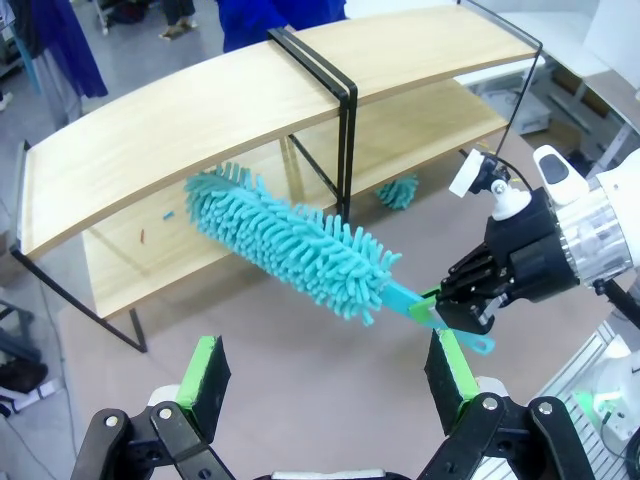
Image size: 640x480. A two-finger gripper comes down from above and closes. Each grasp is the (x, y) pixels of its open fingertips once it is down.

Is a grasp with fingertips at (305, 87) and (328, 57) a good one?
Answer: Yes

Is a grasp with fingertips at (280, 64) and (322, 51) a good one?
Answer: Yes

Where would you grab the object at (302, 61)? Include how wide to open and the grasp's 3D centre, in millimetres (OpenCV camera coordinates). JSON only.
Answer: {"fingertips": [[288, 76], [340, 62]], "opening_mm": 73, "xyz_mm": [-6, -223, 422]}

